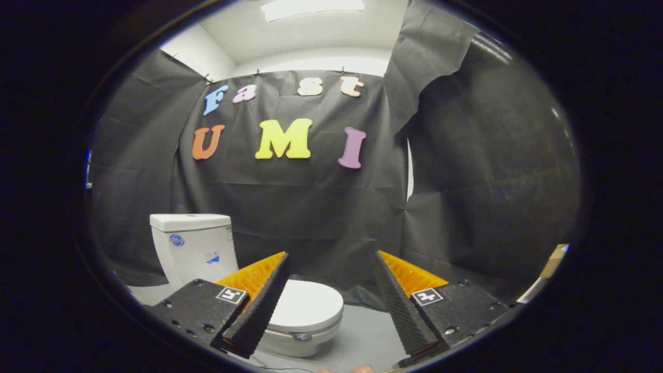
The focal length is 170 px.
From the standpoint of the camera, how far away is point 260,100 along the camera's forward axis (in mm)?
1018

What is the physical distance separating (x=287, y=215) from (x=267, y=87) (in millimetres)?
1176

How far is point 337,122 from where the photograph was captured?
107.5cm

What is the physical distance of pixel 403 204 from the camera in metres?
0.946

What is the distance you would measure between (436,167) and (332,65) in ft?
4.315

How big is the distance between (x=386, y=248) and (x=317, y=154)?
0.837m

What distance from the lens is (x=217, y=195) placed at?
3.270ft

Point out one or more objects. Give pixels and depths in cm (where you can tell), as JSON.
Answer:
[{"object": "white toilet", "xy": [290, 331]}, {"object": "grey floor", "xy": [362, 336]}, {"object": "tank", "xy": [191, 248]}, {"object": "black cloth wall", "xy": [321, 217], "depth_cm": 109.5}]

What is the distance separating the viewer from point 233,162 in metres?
1.009

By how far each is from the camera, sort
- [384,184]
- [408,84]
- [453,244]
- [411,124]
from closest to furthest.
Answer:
[453,244] < [408,84] < [411,124] < [384,184]

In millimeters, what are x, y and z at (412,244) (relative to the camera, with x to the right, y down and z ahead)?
(399, 335, 771)

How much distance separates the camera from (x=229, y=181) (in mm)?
1013

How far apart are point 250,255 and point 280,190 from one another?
2.067 ft

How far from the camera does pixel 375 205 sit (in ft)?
3.446

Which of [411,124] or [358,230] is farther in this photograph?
[358,230]

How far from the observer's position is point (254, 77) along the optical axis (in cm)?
101.6

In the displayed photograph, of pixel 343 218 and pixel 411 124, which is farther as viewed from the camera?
pixel 343 218

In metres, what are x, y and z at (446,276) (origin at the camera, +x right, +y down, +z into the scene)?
(0.455, 0.419, 0.477)
